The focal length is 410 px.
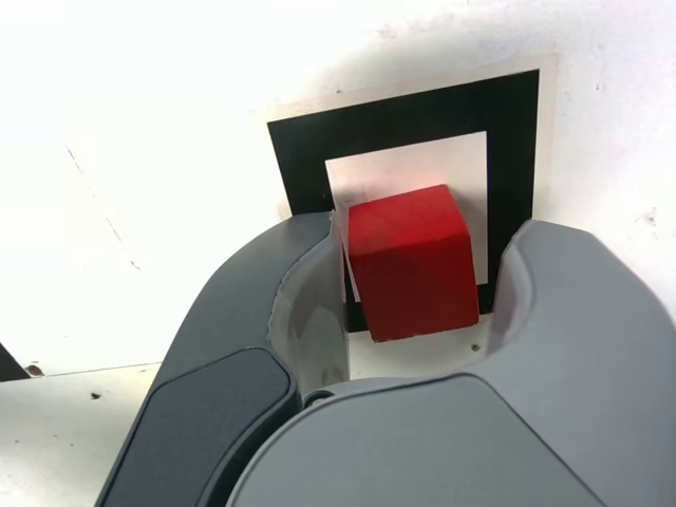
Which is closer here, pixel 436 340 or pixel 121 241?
pixel 121 241

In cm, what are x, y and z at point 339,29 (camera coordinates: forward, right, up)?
(13.6, 0.2, 7.5)

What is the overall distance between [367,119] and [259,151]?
4.3 centimetres

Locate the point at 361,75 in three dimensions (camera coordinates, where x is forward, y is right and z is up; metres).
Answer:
(0.143, 0.009, 0.062)

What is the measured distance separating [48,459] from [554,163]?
343 millimetres

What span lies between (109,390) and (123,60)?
7.05 inches

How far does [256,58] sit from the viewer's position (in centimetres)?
14.1

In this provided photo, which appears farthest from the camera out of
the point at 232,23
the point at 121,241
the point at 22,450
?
the point at 22,450

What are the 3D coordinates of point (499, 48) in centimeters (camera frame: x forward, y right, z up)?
(13.8, 5.5, 6.9)

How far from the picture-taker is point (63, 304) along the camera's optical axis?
0.201m

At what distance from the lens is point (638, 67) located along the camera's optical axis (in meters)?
0.140

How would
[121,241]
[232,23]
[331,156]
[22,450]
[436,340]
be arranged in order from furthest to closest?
[22,450]
[436,340]
[121,241]
[331,156]
[232,23]

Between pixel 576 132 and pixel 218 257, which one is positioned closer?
pixel 576 132

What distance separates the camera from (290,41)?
0.138m

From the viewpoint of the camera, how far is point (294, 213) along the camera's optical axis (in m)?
0.172

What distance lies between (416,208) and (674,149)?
0.331ft

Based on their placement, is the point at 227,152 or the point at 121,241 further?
the point at 121,241

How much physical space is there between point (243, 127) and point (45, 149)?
79mm

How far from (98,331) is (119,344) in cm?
1.3

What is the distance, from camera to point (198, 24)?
0.136 m

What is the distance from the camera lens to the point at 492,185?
163 millimetres

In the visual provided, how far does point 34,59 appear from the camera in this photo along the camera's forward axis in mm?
143

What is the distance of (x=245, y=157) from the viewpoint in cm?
16.0
